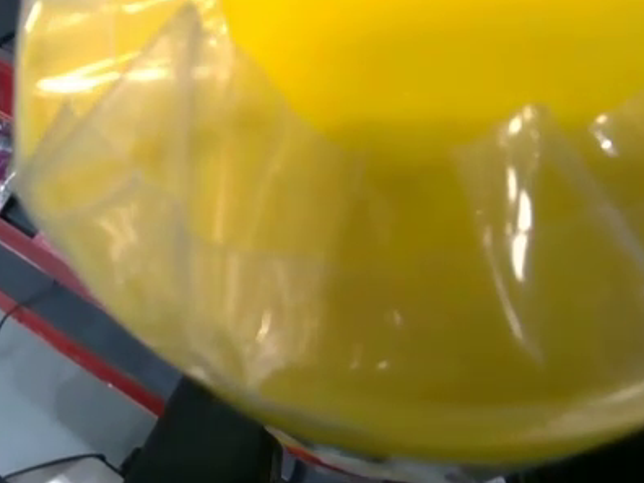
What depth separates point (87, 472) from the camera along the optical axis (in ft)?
2.90

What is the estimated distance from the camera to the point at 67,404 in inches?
43.46

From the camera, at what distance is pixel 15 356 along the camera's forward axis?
115.0 cm

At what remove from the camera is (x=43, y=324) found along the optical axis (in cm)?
112.3

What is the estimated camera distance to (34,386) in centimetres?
112.2

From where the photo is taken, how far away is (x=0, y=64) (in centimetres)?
36.9
